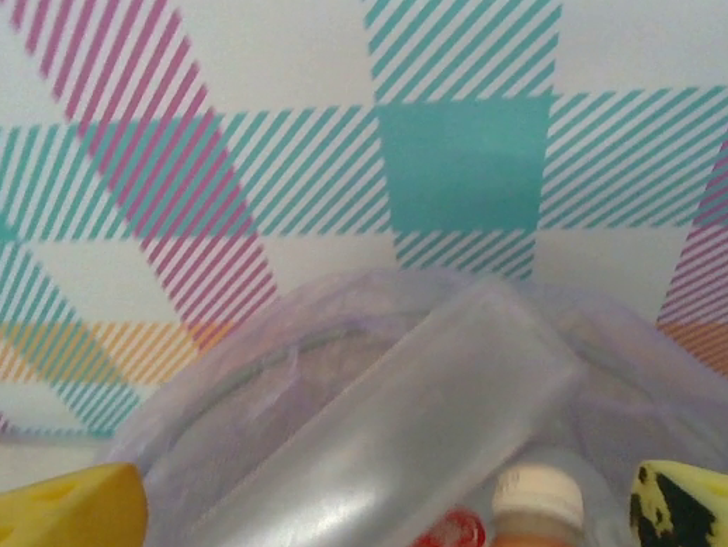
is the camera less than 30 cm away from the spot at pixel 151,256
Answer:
Nope
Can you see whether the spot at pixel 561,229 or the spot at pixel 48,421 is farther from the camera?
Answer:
The spot at pixel 48,421
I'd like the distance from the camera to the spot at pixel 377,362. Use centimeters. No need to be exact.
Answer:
25 cm
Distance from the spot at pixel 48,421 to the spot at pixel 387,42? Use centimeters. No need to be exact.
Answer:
54 cm
